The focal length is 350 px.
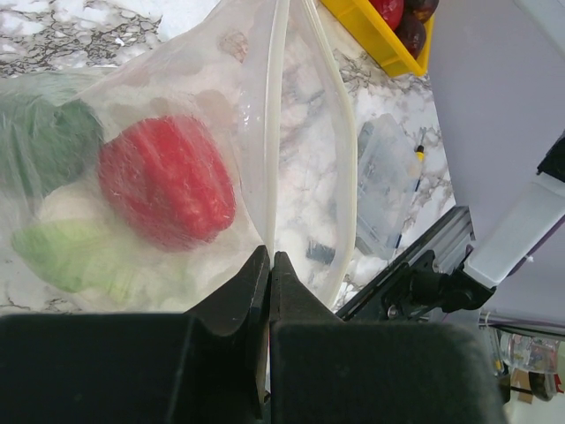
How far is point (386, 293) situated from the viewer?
1.958ft

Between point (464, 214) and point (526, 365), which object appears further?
point (526, 365)

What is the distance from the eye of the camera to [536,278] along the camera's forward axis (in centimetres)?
78.4

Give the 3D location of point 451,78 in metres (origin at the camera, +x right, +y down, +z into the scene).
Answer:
(0.362, -0.300, 0.744)

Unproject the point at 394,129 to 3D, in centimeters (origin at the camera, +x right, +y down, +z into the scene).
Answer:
(19.0, -15.1, 60.1)

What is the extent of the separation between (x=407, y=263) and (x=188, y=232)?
53.4cm

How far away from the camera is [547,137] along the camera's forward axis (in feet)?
2.203

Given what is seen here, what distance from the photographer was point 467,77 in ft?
2.373

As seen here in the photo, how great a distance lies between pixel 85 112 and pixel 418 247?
0.623 m

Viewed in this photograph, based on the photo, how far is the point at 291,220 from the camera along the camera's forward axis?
0.464 meters

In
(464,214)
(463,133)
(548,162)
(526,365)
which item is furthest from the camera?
(526,365)

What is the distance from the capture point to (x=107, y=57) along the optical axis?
317 millimetres

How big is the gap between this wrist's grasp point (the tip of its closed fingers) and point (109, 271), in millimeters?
139

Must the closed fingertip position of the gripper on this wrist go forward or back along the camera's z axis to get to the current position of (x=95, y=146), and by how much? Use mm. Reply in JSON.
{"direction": "forward", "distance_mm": 61}

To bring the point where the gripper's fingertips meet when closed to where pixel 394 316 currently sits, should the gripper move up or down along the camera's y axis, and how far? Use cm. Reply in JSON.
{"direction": "down", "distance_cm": 15.7}

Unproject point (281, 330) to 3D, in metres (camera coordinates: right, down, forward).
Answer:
(0.000, 0.011, 0.034)

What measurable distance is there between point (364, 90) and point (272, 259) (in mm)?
527

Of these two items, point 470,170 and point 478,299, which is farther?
point 470,170

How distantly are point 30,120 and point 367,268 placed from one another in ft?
1.597

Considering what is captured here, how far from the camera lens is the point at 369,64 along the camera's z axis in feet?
1.965

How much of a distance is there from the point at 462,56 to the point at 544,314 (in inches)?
24.18

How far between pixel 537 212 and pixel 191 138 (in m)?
0.436

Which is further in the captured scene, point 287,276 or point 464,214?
point 464,214

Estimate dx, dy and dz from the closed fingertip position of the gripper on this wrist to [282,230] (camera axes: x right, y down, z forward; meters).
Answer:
(0.004, 0.001, 0.304)

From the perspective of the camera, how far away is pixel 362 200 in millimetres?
527

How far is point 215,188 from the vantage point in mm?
220

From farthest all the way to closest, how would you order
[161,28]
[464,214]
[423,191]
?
[464,214]
[423,191]
[161,28]
